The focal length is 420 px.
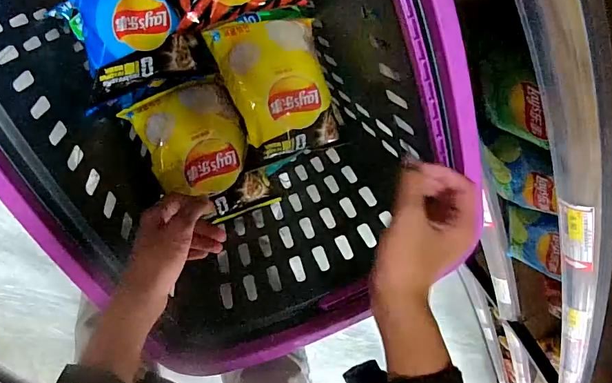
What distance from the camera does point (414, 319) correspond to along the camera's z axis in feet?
1.052

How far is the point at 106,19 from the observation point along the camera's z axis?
1.340 feet

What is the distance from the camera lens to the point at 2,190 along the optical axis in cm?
30.1

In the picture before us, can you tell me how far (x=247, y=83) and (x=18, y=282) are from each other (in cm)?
83.2

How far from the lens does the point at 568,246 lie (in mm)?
369

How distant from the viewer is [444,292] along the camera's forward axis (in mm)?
1305

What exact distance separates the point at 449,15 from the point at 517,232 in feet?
1.282

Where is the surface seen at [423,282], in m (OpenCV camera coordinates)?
(0.096, 0.072, 0.329)

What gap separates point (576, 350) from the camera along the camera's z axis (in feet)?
1.642

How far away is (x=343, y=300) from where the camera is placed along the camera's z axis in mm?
507

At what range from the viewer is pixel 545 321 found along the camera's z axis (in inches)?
31.73

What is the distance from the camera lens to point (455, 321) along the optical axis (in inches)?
57.18

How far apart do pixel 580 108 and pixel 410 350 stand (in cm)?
23.2

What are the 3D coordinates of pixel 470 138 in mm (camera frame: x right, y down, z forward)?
(163, -56, 398)

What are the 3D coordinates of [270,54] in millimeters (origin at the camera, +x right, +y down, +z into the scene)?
(-46, -189, 561)
